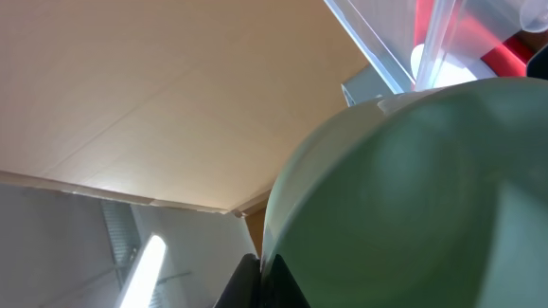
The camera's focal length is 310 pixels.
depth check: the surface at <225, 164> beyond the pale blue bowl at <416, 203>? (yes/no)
Yes
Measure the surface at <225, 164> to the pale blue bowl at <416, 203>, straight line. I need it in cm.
Best guess: 83.1 cm.
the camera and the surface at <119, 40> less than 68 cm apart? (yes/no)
Yes
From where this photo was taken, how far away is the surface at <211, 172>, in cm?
Its depth is about 94.2 cm.
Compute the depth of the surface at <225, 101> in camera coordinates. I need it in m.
0.687 m from the camera.
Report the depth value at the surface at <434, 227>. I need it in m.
The camera is 0.132 m from the surface at <434, 227>.
